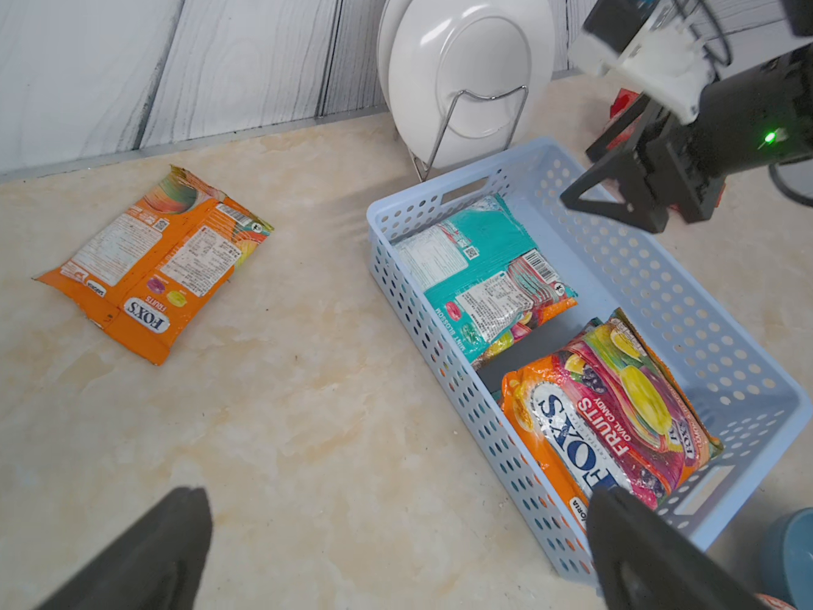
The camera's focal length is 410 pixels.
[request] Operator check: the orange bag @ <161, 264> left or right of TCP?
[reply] Left
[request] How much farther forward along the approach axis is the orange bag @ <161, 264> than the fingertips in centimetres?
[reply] 27.5cm
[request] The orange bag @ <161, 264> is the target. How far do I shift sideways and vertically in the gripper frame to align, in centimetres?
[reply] Left: 20.8cm; down: 8.4cm
